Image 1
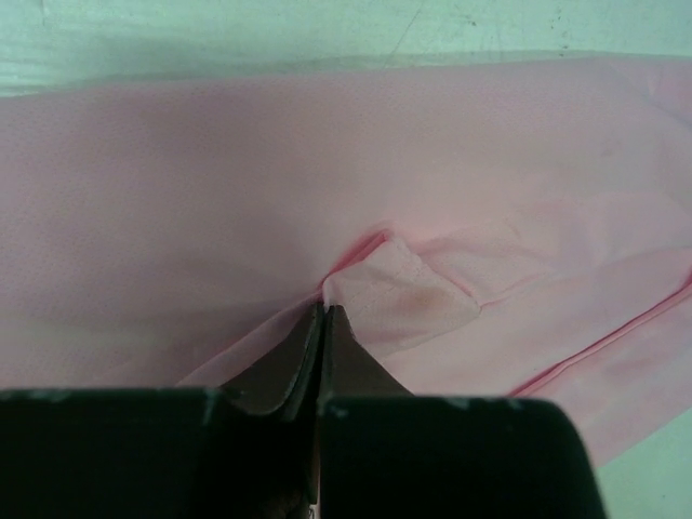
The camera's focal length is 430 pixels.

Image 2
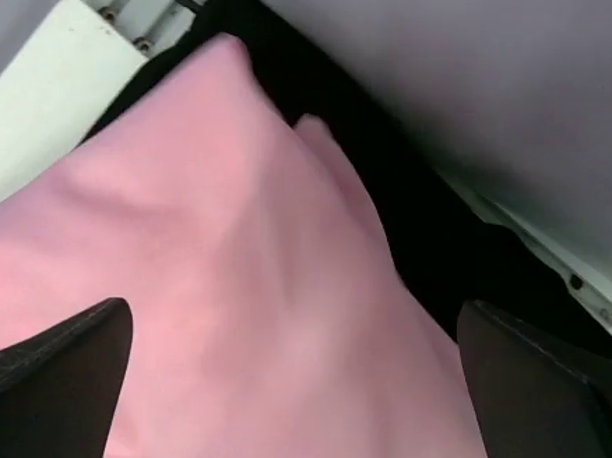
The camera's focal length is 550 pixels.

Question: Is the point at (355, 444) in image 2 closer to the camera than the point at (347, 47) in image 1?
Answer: No

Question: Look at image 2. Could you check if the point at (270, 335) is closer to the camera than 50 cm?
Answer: Yes

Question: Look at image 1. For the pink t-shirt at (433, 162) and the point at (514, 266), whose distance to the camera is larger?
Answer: The point at (514, 266)

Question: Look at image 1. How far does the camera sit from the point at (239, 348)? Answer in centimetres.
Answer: ~14.4 cm

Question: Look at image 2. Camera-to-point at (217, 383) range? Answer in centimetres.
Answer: ~23.3 cm

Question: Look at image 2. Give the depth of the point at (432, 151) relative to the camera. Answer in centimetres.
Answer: ~27.3 cm

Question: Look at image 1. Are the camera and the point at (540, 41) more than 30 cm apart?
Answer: No

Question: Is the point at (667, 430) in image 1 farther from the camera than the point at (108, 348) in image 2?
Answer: Yes

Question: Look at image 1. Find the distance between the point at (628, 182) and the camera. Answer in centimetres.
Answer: ~19.6 cm

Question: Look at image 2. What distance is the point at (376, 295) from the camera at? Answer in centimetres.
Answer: ~23.2 cm

